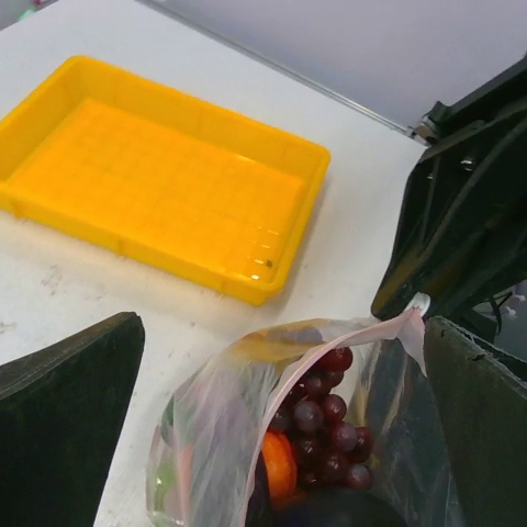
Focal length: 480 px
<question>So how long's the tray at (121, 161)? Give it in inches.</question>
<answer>About 14.7 in.</answer>
